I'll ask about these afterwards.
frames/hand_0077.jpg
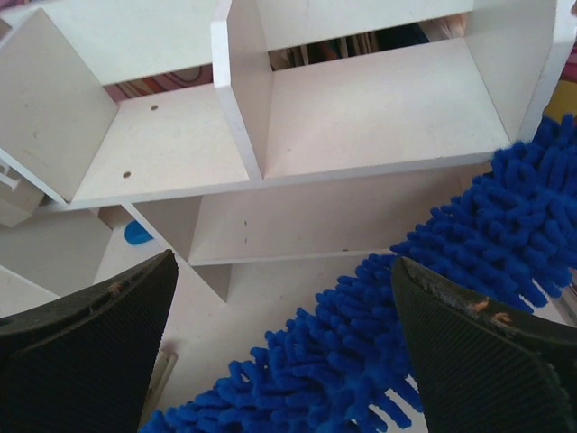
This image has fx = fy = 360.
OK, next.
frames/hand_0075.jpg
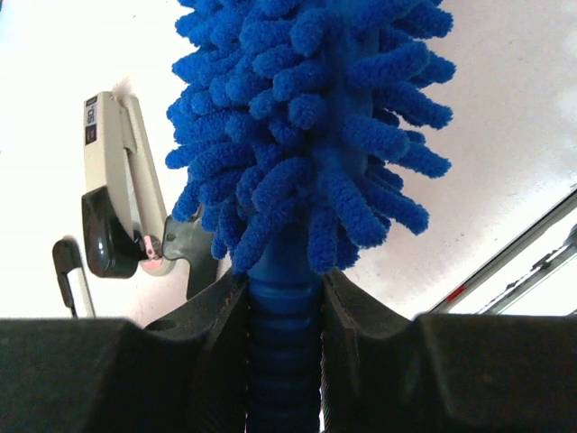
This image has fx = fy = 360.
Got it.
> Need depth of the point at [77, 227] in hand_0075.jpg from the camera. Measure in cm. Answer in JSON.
{"value_cm": 33.8}
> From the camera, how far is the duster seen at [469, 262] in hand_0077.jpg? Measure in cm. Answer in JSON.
{"value_cm": 19.9}
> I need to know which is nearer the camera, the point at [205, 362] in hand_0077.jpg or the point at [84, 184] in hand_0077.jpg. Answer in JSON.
{"value": "point at [84, 184] in hand_0077.jpg"}
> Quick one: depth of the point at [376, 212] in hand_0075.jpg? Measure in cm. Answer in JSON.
{"value_cm": 10.1}
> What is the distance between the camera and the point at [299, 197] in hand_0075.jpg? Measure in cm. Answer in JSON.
{"value_cm": 9.7}
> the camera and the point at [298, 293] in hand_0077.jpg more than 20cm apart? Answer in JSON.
{"value": true}
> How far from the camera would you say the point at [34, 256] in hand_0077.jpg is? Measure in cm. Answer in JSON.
{"value_cm": 49.4}
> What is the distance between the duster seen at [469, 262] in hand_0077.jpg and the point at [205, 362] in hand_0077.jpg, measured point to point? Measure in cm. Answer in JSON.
{"value_cm": 38.0}
